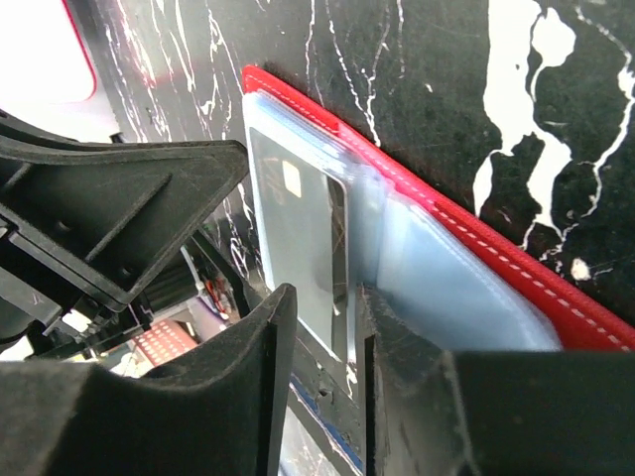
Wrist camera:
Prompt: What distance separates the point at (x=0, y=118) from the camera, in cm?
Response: About 19.5cm.

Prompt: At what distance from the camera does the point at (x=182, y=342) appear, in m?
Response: Estimated at 0.812m.

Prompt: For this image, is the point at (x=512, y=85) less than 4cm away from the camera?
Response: no

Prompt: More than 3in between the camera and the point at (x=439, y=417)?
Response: no

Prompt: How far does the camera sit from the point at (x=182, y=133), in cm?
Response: Depth: 30.9cm.

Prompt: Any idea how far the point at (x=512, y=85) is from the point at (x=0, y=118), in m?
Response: They're about 0.211m apart.

